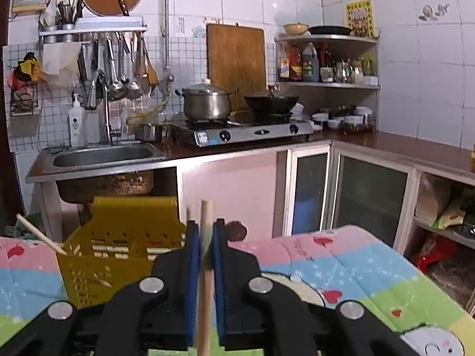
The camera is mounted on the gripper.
I'm about to grab the pot located at <206, 102>. How wide is it? Reply in plain English.
Answer: In reality, the pot located at <206, 102> is 9.8 inches wide.
Please report the distance between the lens and the chopstick located at <54, 246>. Reply in plain English.
Answer: From the viewpoint of this photo, the chopstick located at <54, 246> is 10.9 inches away.
How far away from the viewer does the pot located at <206, 102> sit? Reply in plain English.
Answer: In this image, the depth of the pot located at <206, 102> is roughly 55.8 inches.
